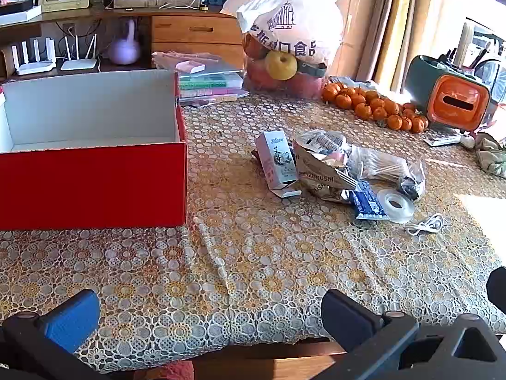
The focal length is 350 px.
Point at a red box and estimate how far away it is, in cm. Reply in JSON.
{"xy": [67, 179], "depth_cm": 32.1}
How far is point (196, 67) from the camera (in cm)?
64.6
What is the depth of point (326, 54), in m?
0.625
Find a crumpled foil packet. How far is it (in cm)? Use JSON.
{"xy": [325, 170], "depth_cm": 39.7}
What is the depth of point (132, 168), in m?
0.325
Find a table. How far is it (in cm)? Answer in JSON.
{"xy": [122, 272], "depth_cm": 33.3}
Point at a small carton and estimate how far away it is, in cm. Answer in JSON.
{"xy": [277, 163], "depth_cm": 42.7}
